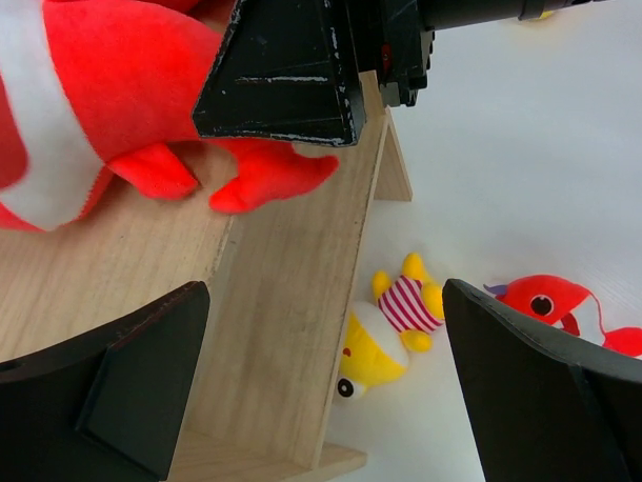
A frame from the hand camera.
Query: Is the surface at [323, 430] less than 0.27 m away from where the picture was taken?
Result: no
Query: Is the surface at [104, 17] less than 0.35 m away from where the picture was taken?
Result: yes
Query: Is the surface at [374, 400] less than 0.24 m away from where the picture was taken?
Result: no
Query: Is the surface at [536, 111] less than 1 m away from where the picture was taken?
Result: yes
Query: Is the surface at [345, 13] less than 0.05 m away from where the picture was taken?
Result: no
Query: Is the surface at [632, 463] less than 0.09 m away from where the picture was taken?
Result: yes
